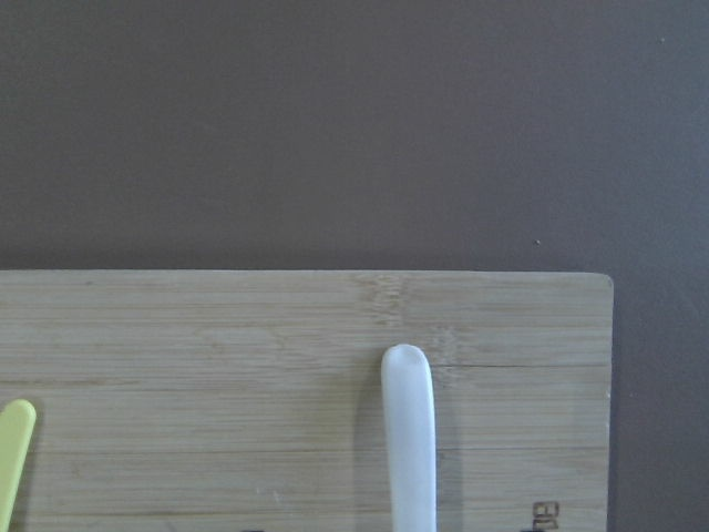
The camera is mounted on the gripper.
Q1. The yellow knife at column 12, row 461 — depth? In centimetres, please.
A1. About 17.7 centimetres

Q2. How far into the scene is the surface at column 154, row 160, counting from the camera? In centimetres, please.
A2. About 19.7 centimetres

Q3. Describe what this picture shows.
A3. A light wooden board lies on a dark grey-brown surface, with a white handle-like object and part of a yellow-green one resting on it.

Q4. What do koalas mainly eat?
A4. Koalas mainly eat eucalyptus leaves.

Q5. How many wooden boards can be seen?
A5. Just one.

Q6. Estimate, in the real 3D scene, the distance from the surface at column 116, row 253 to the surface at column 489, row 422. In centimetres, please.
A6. About 15.3 centimetres

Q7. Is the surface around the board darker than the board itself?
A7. Yes, the surface around it is darker.

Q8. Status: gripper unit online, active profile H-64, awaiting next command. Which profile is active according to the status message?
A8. H-64

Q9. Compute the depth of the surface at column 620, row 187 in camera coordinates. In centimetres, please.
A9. About 20.8 centimetres

